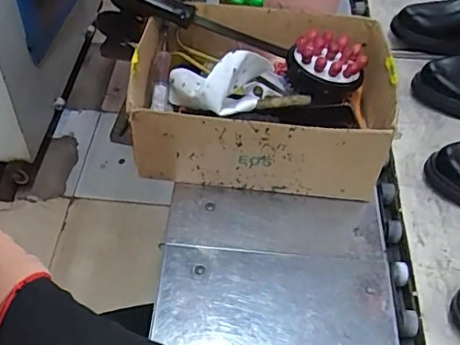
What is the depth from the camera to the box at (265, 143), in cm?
60.2
